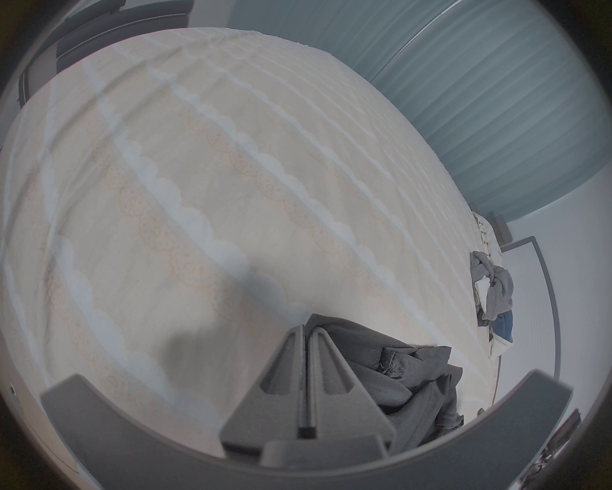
**Let me know whether the point at (x=225, y=253) is farther from the camera than 20 centimeters.
A) No B) Yes**
A) No

**Next, the distance between the point at (x=225, y=253) and the point at (x=347, y=179).
A) 14.0 centimeters B) 8.6 centimeters**
A) 14.0 centimeters

**Find the real distance, not the image one, between the point at (x=365, y=232) and the point at (x=394, y=174).
A) 8.1 centimeters B) 2.0 centimeters C) 4.0 centimeters D) 16.5 centimeters**
D) 16.5 centimeters

**what depth is the point at (x=365, y=232) at
A) 15.2 centimeters B) 25.0 centimeters**
A) 15.2 centimeters

